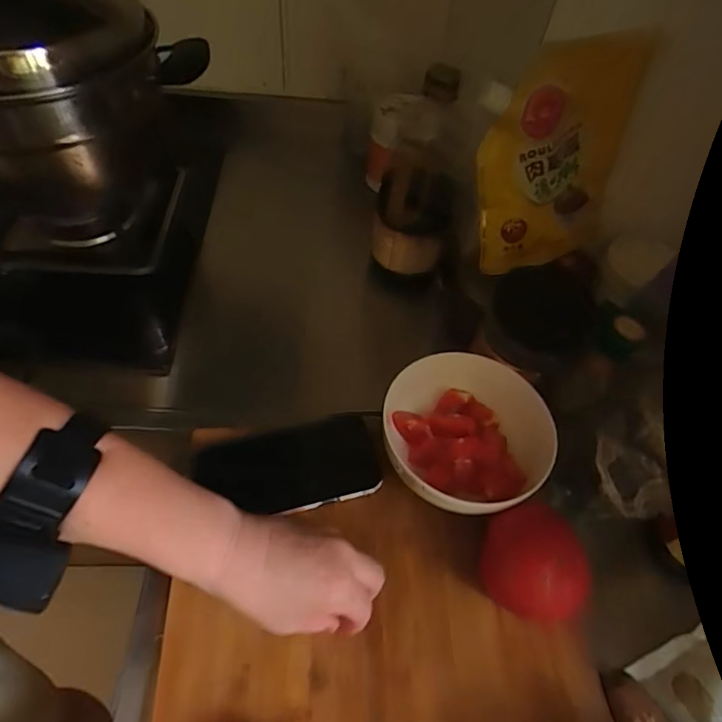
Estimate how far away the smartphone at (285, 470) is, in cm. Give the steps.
Edge pixels: (195, 482), (373, 443)
True size across the view ~ 16.5 cm
Size in pixels = sqrt((373 - 195)**2 + (482 - 443)**2) = 182 px
Focal length ~ 490 px
Depth = focal length * true size / size in pixels = 490 * 16.5 / 182 = 44.4 cm
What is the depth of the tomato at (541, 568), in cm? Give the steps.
Edge pixels: (535, 501), (535, 621)
True size across the view ~ 9.4 cm
Size in pixels = 621 - 501 = 120 px
Depth = focal length * true size / size in pixels = 490 * 9.4 / 120 = 38.4 cm
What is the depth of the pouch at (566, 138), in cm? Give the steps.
Edge pixels: (577, 40), (500, 275)
True size across the view ~ 23.4 cm
Size in pixels = sqrt((577 - 500)**2 + (275 - 40)**2) = 247 px
Depth = focal length * true size / size in pixels = 490 * 23.4 / 247 = 46.4 cm
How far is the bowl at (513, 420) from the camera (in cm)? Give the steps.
Edge pixels: (383, 434), (557, 434)
True size across the view ~ 15.9 cm
Size in pixels = 557 - 383 = 174 px
Depth = focal length * true size / size in pixels = 490 * 15.9 / 174 = 44.8 cm
